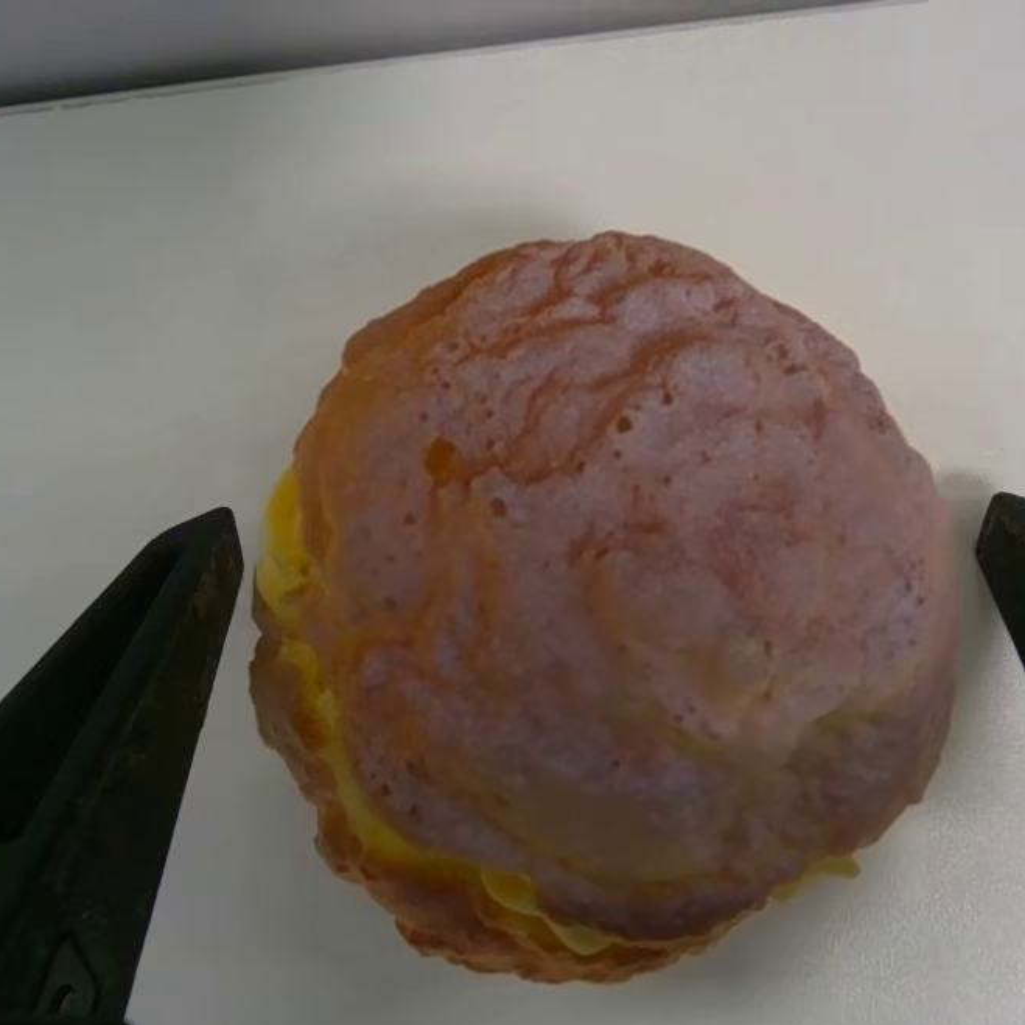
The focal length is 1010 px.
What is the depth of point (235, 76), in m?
0.148
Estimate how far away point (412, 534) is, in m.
0.086
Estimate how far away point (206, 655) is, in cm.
11.2
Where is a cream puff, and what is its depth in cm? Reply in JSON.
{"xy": [607, 608], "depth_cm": 7.9}
